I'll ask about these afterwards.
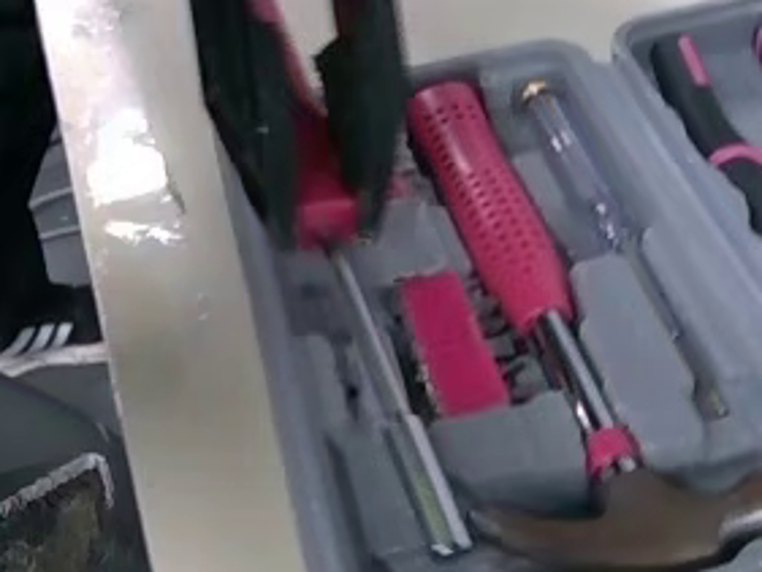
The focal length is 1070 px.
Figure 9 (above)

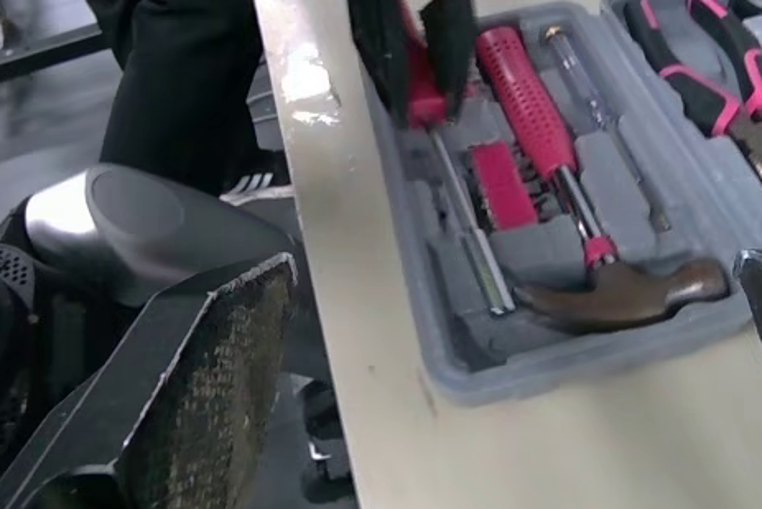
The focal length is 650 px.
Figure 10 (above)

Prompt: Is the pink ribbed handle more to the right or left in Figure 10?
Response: right

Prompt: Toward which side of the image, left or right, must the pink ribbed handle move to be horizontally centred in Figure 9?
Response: left

